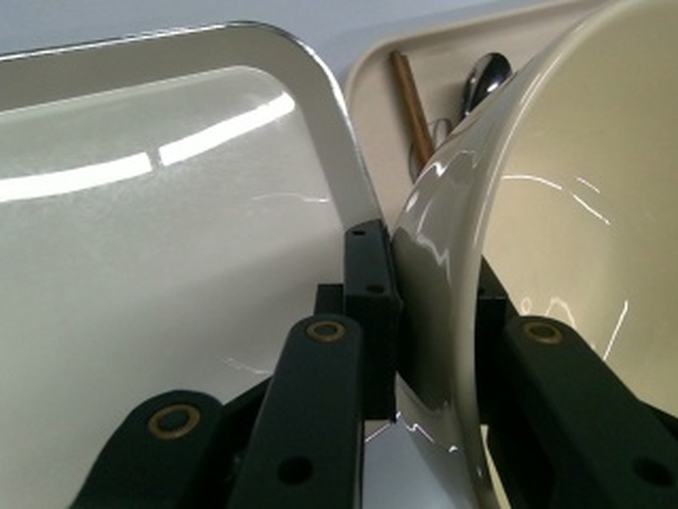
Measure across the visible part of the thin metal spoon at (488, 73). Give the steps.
Actual span: about 2.5 cm
Edges: (462, 96), (506, 58)
Span in pixels = sqrt((506 - 462)^2 + (96 - 58)^2) = 58 px
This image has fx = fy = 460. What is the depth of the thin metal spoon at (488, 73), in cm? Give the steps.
Depth = focal length * actual span / span in pixels = 460 * 2.5 / 58 = 19.8 cm
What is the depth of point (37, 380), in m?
0.136
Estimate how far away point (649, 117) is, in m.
0.100
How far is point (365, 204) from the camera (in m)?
0.177
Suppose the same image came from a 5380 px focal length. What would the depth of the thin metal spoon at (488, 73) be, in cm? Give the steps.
Depth = focal length * actual span / span in pixels = 5380 * 2.5 / 58 = 231.9 cm
